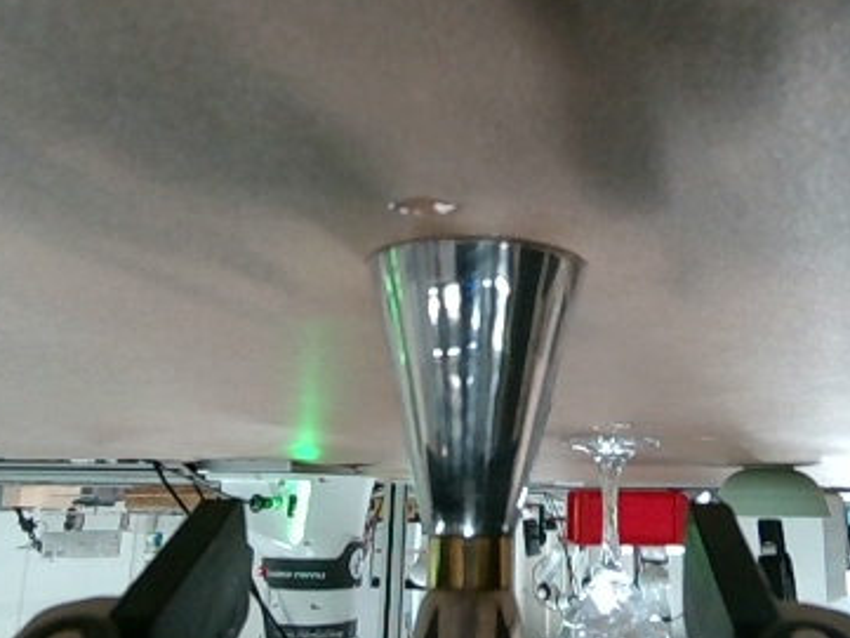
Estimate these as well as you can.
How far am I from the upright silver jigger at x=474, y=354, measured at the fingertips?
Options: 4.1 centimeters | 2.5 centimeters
4.1 centimeters
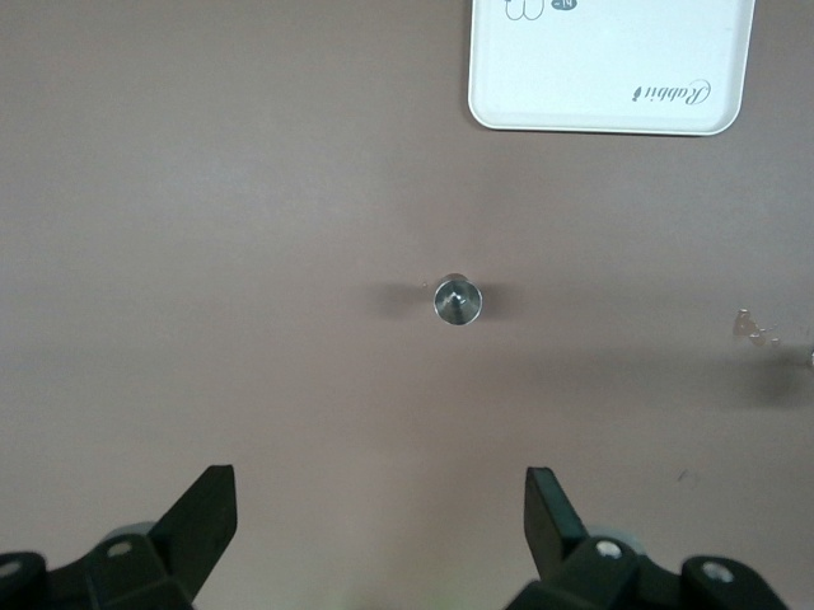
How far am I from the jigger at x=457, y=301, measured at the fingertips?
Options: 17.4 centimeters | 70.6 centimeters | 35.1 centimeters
35.1 centimeters
